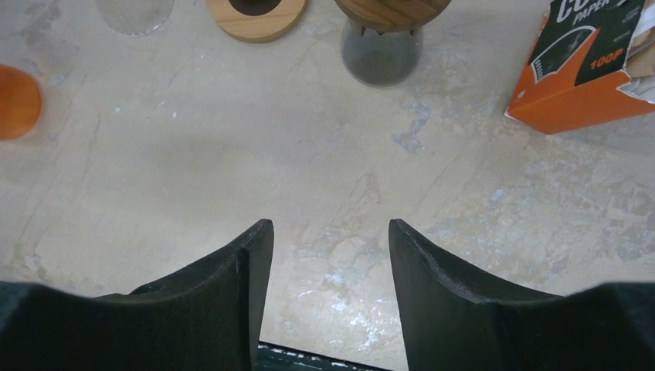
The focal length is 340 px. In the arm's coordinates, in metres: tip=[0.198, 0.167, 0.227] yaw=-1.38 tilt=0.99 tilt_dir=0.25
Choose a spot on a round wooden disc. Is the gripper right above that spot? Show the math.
Round wooden disc: pixel (260, 28)
Spot straight below the gripper: (350, 223)
Error right in the picture ~ -0.099 m
Error up in the picture ~ 0.218 m
Picture right, in the arm's axes = (cos(yaw), sin(yaw)) = (cos(-1.38), sin(-1.38)) = (0.190, -0.982)
Picture up, in the arm's axes = (-sin(yaw), cos(yaw)) = (0.982, 0.190)
Move = error right * picture right + error up * picture up = -0.099 * (0.190, -0.982) + 0.218 * (0.982, 0.190) = (0.195, 0.139) m
New position = tip + move = (0.198, 0.167) + (0.195, 0.139) = (0.393, 0.306) m
Length of the move = sqrt(0.195**2 + 0.139**2) = 0.239 m
Lined up (within 0.02 m)? 0.239 >= 0.02, so no
